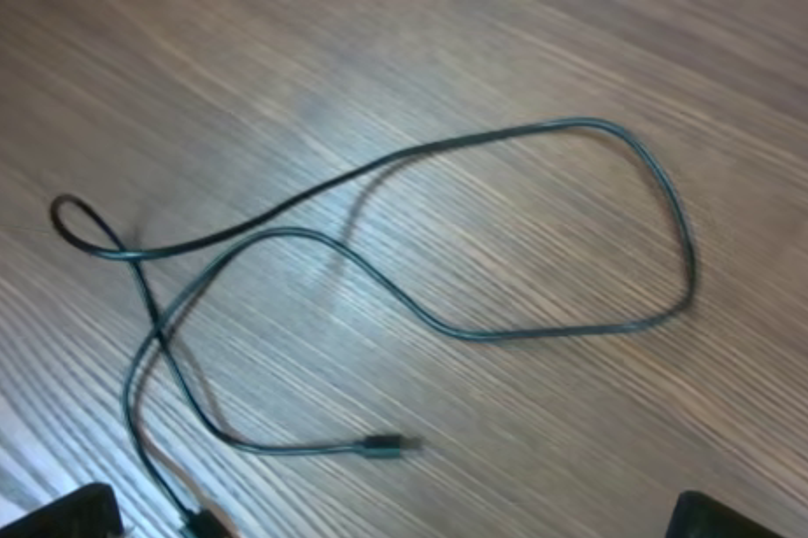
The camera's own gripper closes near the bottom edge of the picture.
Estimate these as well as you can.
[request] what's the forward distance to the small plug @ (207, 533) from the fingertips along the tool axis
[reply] 11.3 cm in the pointing direction.
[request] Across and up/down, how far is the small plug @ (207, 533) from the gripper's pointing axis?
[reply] Move the gripper 8.5 cm to the left and 12.6 cm down.
